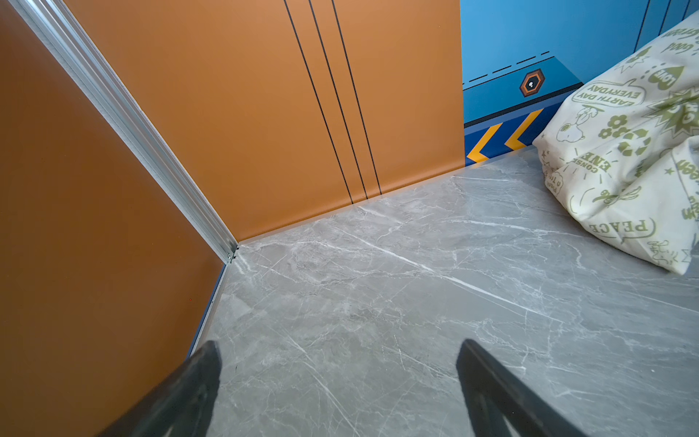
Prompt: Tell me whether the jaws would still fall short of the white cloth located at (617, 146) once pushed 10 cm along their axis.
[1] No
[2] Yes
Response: 2

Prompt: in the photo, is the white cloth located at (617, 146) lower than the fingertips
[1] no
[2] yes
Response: 1

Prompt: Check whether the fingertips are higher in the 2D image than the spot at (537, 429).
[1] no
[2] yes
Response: 2

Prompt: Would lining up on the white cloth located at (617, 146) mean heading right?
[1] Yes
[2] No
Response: 1

